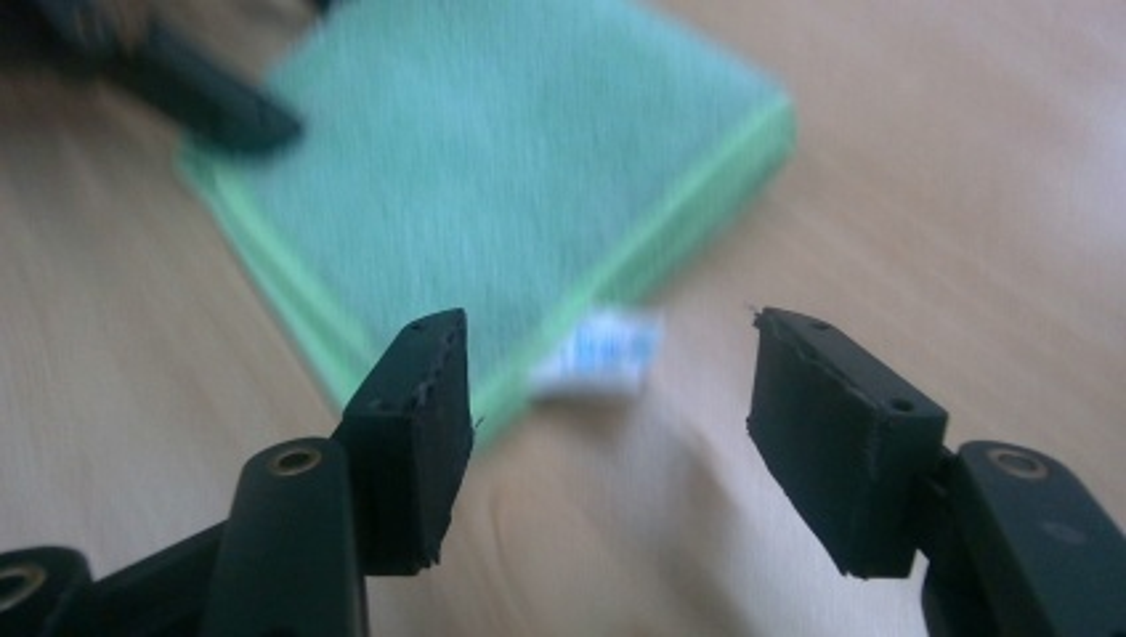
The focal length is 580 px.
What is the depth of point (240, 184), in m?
0.167
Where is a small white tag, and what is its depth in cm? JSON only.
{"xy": [598, 362], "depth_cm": 13.7}
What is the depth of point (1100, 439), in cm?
13.0
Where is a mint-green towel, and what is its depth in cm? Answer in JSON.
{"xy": [545, 139], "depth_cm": 16.1}
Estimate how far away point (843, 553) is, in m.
0.074
